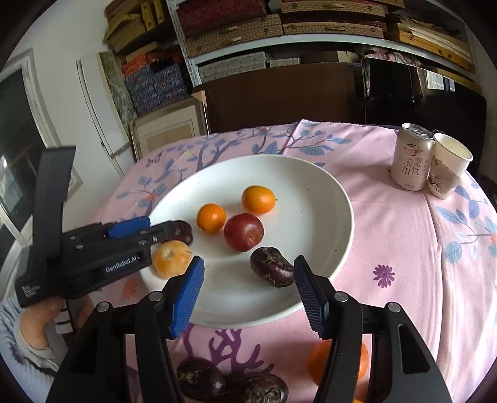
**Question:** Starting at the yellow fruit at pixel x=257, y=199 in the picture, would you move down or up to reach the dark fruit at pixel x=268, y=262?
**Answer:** down

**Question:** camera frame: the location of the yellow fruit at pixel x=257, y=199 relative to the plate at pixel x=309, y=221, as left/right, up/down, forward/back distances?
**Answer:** 61 mm to the left, 26 mm up, 4 mm forward

